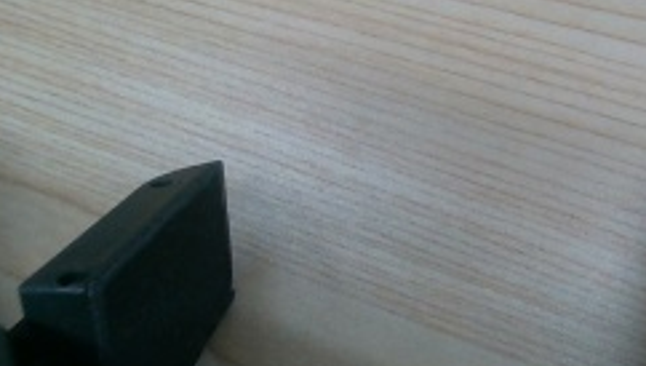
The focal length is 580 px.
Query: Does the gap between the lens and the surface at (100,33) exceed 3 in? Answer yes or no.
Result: yes
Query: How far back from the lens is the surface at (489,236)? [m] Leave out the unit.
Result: 0.101
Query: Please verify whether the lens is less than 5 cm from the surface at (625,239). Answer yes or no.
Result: no
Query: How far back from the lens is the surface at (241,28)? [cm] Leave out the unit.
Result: 13.0
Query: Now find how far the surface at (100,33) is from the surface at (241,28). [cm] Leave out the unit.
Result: 3.1
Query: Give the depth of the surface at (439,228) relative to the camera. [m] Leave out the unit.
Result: 0.103
